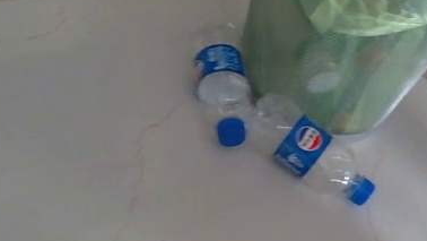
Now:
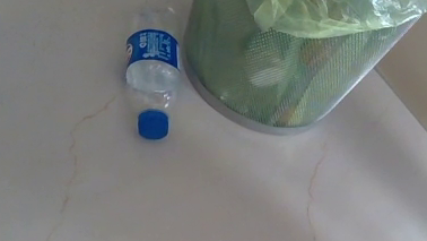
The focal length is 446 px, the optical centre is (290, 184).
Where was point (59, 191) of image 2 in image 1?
[130, 197]
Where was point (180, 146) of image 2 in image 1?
[241, 154]
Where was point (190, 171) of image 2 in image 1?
[252, 177]
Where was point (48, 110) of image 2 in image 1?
[118, 123]
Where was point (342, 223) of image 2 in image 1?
[406, 226]
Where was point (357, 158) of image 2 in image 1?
[416, 164]
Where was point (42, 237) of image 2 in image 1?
[116, 238]
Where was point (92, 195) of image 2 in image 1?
[160, 200]
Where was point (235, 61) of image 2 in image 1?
[292, 67]
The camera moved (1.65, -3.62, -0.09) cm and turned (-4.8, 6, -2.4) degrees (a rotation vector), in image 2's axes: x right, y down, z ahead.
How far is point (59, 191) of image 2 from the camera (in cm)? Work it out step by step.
In image 1: (130, 197)
Lens distortion: small
Corrected for the turn = (130, 197) rotated by (4.8, -6, 2.4) degrees = (75, 151)
Parallax in y = 151 - 191 = -40 px
Pixels from centre = 151 - 184 = -33 px
Depth = (focal length * move down - pixels from centre * move ahead) / parallax = (446 * (-3.62) - (-33) * (-0.09)) / (-40) = (-1614.52 - 2.97) / (-40) = -1617.49 / (-40) = 40.4 cm
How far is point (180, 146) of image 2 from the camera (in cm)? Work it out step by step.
In image 1: (241, 154)
Lens distortion: small
Corrected for the turn = (241, 154) rotated by (4.8, -6, 2.4) degrees = (194, 112)
Parallax in y = 112 - 146 = -34 px
Pixels from centre = 112 - 184 = -72 px
Depth = (focal length * move down - pixels from centre * move ahead) / parallax = (446 * (-3.62) - (-72) * (-0.09)) / (-34) = (-1614.52 - 6.48) / (-34) = -1621 / (-34) = 47.7 cm
